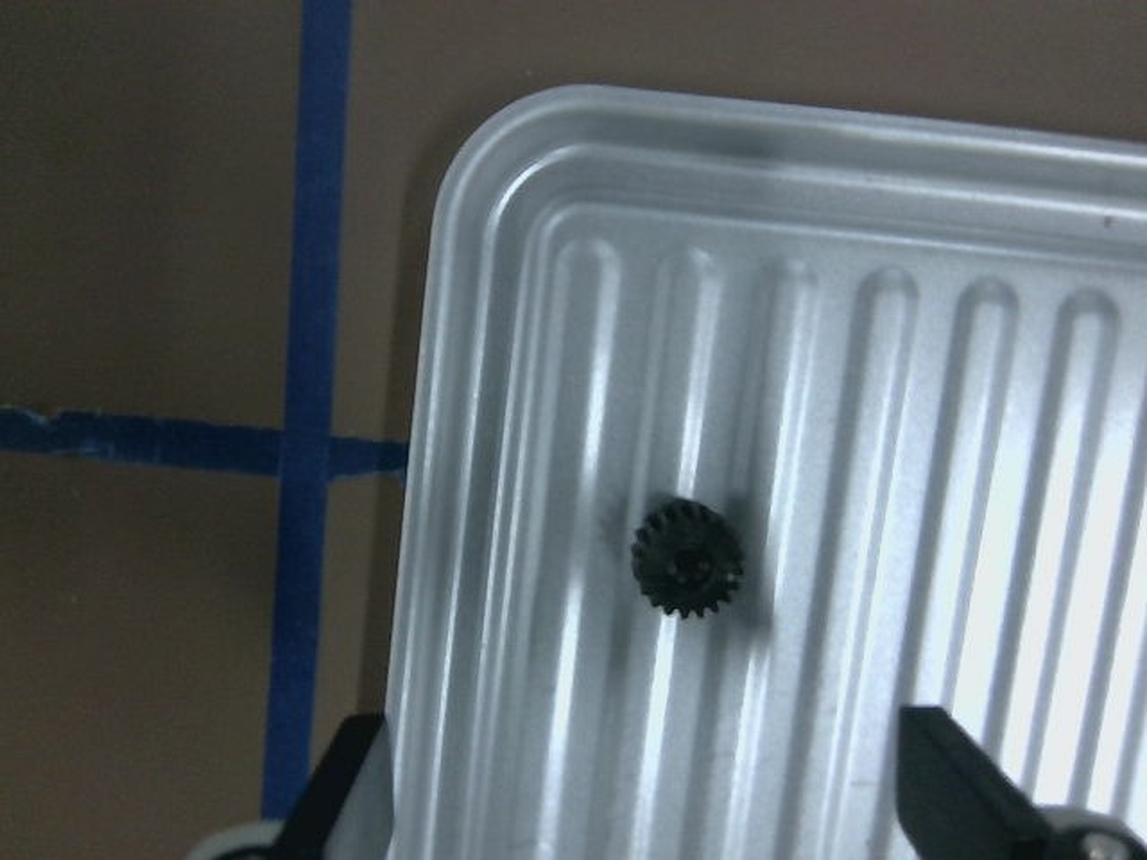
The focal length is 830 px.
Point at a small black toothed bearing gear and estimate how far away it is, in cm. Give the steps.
Location: (687, 550)
Edges: (660, 507), (711, 609)
Apparent size = sqrt((711 - 660)^2 + (609 - 507)^2) = 114 px
Real size: about 2.2 cm
Depth = focal length * real size / apparent size = 830 * 2.2 / 114 = 16.0 cm
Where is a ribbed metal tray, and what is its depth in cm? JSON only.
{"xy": [846, 330], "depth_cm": 16.8}
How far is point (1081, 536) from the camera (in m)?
0.171
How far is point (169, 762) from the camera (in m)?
0.180
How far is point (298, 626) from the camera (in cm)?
17.7
